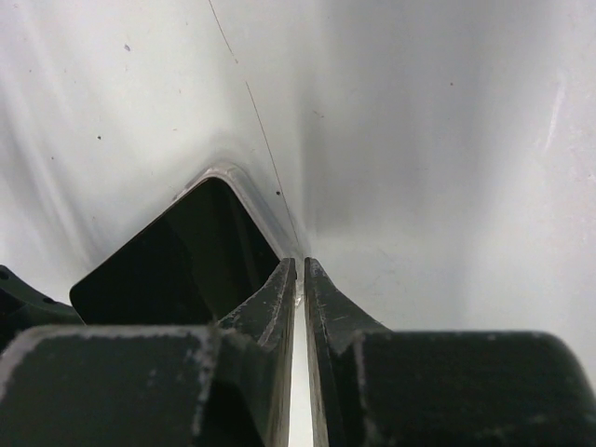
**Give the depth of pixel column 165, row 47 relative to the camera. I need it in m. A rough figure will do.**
0.17 metres

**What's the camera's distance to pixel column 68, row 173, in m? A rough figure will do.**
0.26 metres

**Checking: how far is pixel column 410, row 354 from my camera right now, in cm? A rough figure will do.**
3 centimetres

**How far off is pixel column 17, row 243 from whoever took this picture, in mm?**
336 millimetres

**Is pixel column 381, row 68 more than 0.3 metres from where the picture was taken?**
No

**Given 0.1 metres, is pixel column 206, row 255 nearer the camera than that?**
No

